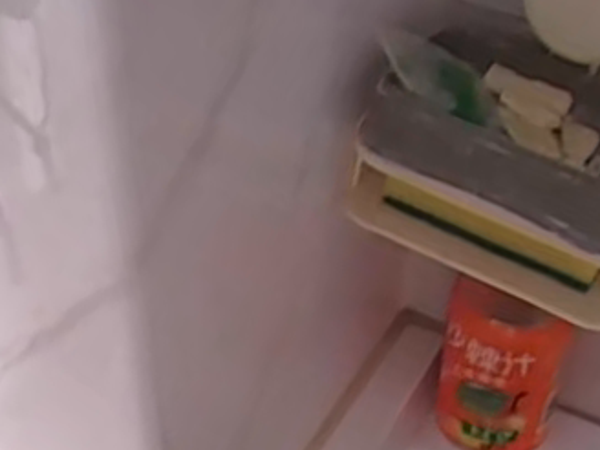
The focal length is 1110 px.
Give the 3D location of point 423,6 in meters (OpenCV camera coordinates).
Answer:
(0.057, -0.101, 0.510)

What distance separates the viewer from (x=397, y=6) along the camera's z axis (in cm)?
51.8

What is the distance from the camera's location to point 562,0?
448 mm

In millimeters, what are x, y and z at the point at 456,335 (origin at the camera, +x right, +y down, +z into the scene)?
(78, 55, 547)

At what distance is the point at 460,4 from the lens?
1.643ft

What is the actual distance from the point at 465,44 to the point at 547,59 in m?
0.04

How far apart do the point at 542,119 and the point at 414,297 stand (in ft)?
0.61

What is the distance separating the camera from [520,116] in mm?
465

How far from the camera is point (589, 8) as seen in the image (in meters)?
0.45

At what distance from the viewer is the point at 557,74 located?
1.543 feet

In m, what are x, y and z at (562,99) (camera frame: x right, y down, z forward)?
(0.113, -0.054, 0.472)

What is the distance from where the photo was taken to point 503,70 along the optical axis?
481 millimetres

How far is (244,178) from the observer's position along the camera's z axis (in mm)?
497

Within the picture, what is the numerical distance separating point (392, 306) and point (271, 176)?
0.535 feet

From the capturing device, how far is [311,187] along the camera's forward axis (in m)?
0.50

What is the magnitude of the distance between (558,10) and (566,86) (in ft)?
0.12
